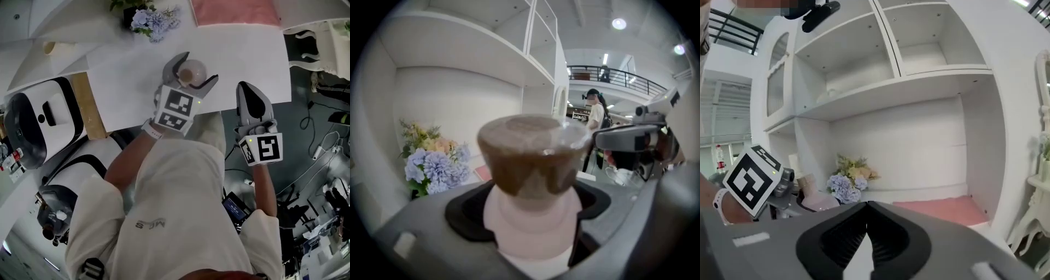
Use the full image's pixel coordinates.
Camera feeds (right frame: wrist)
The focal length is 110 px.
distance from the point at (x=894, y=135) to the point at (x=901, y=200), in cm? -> 35.5 centimeters
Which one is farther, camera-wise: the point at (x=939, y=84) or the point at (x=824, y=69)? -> the point at (x=824, y=69)
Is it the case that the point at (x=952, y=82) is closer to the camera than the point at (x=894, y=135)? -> yes
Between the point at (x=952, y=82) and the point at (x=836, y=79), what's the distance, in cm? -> 57.9 centimeters
